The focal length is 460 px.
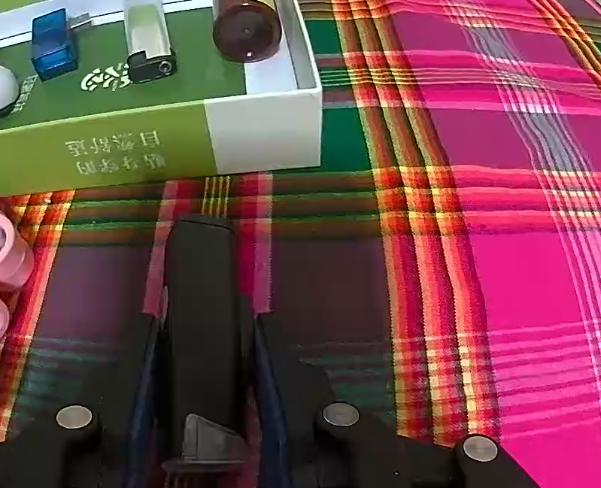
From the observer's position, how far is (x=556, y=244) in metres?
0.15

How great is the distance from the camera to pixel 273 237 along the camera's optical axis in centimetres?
15.1

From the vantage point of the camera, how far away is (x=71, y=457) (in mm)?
66

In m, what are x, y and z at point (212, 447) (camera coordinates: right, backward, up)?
(-0.018, -0.094, -0.045)

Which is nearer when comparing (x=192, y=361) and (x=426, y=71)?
(x=192, y=361)

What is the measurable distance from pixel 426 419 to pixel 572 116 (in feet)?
0.51

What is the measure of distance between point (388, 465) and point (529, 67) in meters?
0.21

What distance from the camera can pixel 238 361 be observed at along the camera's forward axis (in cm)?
10.6

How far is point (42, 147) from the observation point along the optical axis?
138 millimetres

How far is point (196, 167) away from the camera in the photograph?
15.8 cm

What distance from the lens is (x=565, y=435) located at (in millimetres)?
114

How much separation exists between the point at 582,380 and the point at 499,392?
0.104 ft

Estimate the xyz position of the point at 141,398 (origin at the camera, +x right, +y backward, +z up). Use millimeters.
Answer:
(-30, -83, -31)

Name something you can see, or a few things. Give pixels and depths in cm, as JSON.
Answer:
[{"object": "brown bottle", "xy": [245, 11], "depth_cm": 17.8}, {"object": "lighter", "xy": [147, 41], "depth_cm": 19.7}, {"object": "blue USB block", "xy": [55, 44], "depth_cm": 19.4}, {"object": "black rectangular block", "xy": [200, 331], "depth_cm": 10.6}]

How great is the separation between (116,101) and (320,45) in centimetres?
10.2

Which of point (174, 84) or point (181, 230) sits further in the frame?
point (174, 84)

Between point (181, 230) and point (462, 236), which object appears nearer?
point (181, 230)

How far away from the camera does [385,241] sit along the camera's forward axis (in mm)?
150
